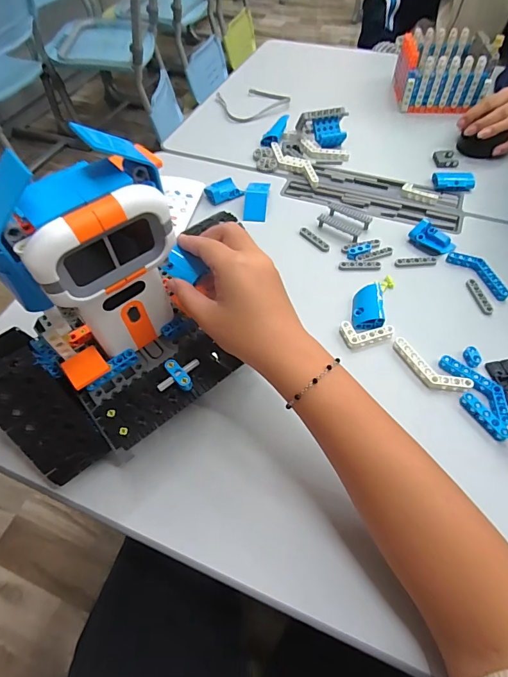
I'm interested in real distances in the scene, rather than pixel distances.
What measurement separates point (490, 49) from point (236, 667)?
3.066 ft

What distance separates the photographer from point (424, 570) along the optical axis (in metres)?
0.236

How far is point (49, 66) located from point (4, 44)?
193mm

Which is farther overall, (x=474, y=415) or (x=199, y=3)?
(x=199, y=3)

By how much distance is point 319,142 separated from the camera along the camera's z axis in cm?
59.1

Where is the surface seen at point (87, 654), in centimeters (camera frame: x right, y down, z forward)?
(-18.6, 35.4, 42.6)

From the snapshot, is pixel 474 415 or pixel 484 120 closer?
pixel 474 415

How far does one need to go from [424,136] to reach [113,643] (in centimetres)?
80.1

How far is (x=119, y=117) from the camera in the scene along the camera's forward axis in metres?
1.812

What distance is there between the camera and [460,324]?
1.347 ft

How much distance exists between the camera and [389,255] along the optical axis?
466mm

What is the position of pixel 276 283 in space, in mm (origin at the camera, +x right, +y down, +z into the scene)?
(16, -40, 281)

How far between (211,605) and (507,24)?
1095 millimetres

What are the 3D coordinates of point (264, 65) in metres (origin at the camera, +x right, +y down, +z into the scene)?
(0.020, -0.521, 0.747)

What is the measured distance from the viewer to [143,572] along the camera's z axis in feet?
1.582

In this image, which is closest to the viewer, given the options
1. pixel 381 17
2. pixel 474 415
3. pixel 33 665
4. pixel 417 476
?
pixel 417 476

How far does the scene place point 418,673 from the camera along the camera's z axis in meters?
0.255

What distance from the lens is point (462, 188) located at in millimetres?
531

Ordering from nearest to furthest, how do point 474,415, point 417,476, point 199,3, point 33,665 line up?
1. point 417,476
2. point 474,415
3. point 33,665
4. point 199,3

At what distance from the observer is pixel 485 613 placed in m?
0.218

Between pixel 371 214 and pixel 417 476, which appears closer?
pixel 417 476

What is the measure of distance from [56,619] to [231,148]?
0.968 meters

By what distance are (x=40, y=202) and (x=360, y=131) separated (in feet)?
1.771
